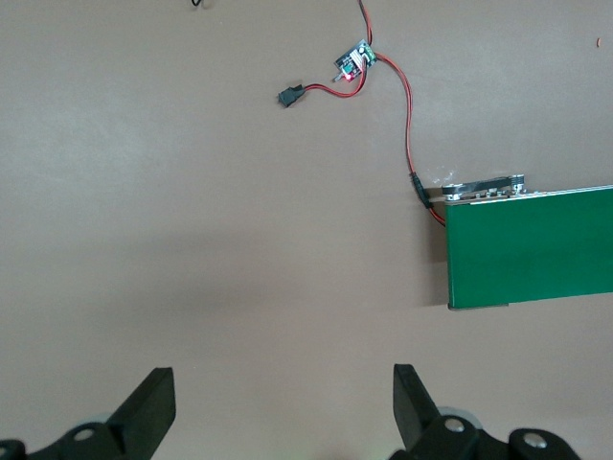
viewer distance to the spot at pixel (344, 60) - 51.8 centimeters
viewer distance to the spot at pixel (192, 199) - 57.1 centimeters
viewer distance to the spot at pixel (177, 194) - 57.0 centimeters
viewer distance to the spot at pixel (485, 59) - 52.1 centimeters
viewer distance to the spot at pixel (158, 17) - 52.0 centimeters
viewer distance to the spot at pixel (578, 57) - 51.7 centimeters
